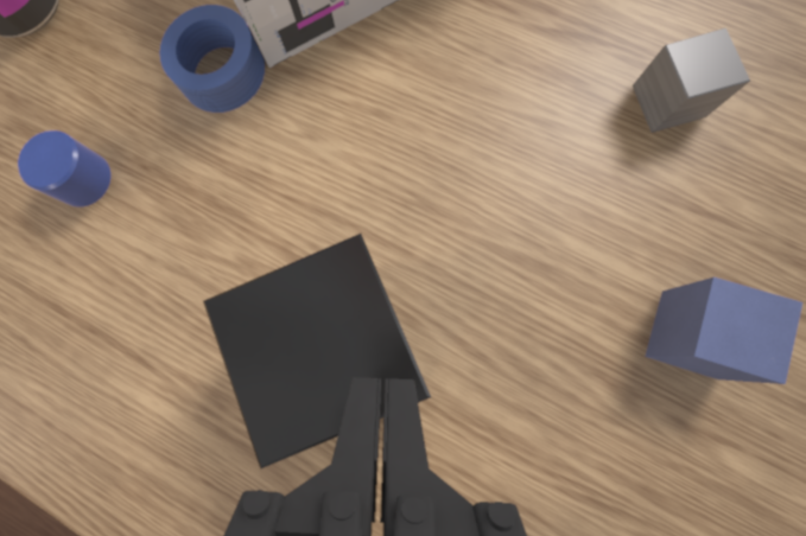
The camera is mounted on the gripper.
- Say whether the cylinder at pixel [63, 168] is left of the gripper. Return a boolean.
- true
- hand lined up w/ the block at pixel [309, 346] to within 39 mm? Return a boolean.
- true
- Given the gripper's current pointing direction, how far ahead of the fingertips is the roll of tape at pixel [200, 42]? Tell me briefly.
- About 182 mm along the axis.
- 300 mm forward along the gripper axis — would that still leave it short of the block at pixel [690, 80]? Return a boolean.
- false
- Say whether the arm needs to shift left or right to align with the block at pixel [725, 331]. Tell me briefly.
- Right!
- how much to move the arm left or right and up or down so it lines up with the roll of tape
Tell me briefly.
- That's 106 mm left and 89 mm up.
